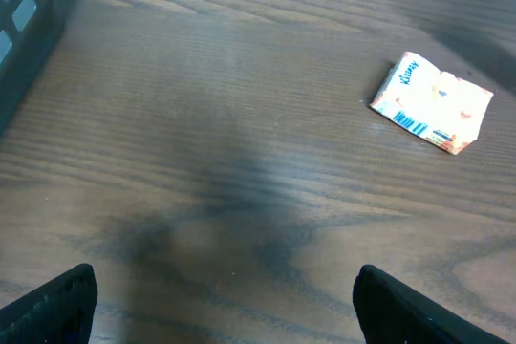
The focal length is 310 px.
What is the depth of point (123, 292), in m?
0.18
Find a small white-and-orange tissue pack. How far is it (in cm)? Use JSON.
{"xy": [434, 103], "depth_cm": 22.0}
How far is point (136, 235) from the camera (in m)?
0.19
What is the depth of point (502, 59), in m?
0.29
